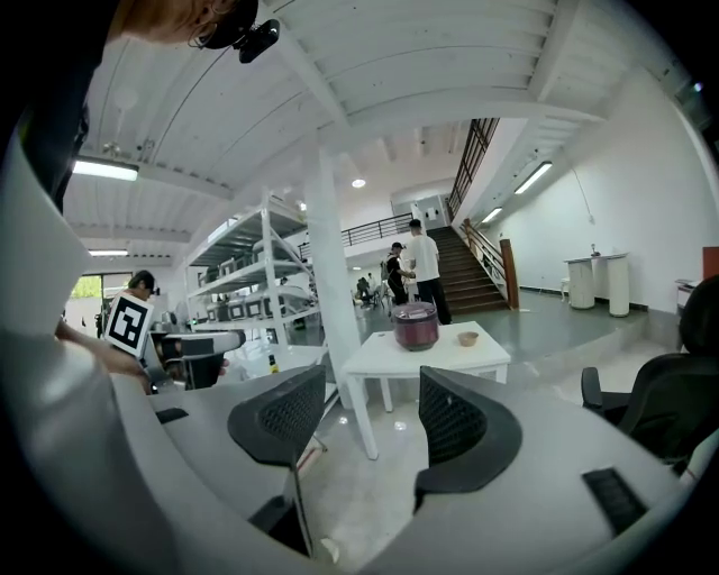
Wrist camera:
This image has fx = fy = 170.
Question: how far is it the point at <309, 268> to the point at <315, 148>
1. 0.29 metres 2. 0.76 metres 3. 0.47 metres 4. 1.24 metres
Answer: 4. 1.24 metres

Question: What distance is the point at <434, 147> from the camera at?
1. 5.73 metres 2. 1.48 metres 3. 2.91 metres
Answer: 1. 5.73 metres

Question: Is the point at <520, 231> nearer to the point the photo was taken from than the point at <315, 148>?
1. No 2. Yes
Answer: 1. No

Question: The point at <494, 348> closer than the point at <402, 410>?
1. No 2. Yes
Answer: 2. Yes

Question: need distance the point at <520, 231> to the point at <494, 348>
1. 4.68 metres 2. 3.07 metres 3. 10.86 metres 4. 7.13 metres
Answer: 1. 4.68 metres

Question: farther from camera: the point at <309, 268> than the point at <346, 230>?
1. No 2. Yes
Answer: 1. No

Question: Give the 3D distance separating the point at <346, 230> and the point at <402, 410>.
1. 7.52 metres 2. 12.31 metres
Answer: 1. 7.52 metres

